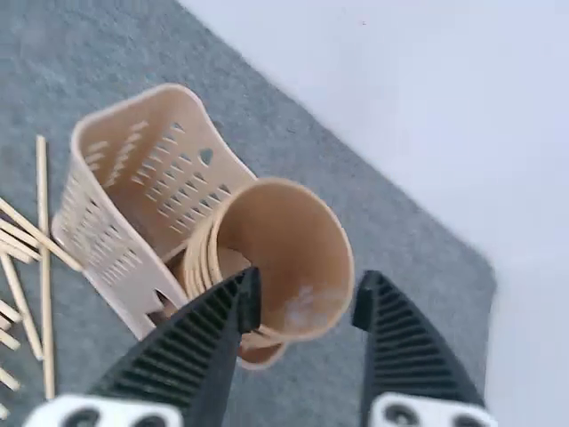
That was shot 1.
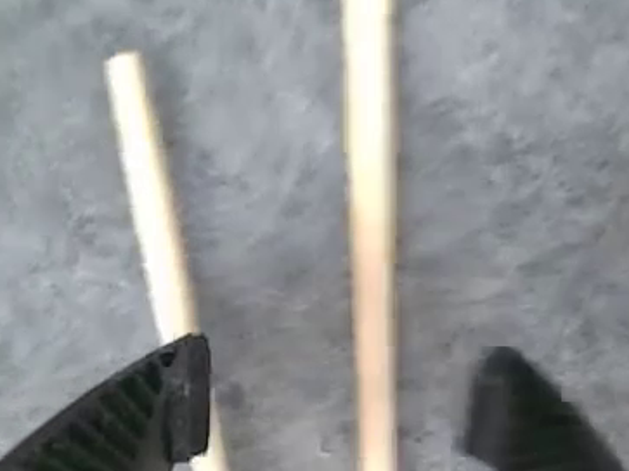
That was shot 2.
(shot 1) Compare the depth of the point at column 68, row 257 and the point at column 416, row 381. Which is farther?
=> point at column 68, row 257
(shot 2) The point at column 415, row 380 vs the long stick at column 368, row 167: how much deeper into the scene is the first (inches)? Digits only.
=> 0.8
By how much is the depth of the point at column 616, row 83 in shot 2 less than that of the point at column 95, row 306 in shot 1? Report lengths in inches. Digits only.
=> 7.5
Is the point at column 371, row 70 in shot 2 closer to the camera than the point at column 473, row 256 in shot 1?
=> yes
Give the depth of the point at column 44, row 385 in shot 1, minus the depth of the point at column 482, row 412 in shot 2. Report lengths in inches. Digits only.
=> 6.5
